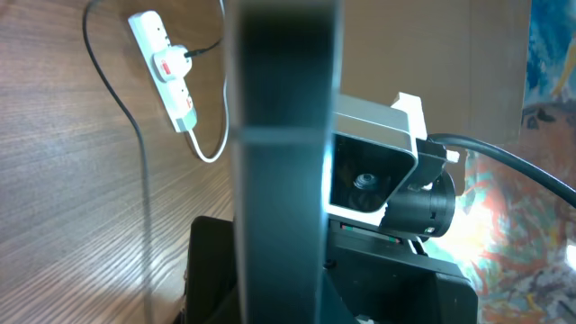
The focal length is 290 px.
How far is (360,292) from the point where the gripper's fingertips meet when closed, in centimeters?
6.7

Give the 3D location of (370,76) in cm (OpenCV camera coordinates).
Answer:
(23.6, -24.8, 84.0)

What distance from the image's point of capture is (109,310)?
0.378 m

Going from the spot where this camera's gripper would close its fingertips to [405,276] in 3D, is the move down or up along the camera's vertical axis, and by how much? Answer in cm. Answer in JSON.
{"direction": "down", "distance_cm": 2.0}

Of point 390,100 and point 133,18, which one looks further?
point 390,100

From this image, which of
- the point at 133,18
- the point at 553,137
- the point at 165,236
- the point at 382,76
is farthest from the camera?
the point at 553,137

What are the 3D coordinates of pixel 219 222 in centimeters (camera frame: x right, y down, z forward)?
(-3.1, 2.7, 13.1)

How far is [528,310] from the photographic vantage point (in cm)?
243.2

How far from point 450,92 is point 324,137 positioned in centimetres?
91.5

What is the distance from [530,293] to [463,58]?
2.615 meters

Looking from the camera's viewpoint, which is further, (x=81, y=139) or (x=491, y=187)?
(x=491, y=187)

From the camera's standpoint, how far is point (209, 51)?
69.0 centimetres

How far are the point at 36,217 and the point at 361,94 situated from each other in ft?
2.547

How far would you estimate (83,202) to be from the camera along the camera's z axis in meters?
0.353

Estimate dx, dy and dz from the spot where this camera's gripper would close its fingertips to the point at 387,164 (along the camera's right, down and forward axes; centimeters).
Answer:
(3.8, -3.3, 1.5)

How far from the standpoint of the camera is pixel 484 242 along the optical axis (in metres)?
2.379

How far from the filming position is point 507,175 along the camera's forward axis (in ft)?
7.252

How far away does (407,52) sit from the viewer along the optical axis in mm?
806

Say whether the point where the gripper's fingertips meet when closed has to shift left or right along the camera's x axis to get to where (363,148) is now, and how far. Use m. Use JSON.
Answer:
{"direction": "right", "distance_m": 0.028}

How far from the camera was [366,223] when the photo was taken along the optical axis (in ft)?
0.508

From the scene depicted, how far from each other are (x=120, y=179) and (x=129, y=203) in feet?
0.127

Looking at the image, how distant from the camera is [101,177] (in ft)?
1.248

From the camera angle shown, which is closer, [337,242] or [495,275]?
[337,242]

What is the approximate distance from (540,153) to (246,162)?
280.3 centimetres

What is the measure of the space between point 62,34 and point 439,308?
0.450m

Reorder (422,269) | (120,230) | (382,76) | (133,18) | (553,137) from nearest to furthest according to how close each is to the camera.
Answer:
(422,269) < (120,230) < (133,18) < (382,76) < (553,137)

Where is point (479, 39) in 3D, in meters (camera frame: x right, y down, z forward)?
(0.507, -0.329, 0.767)
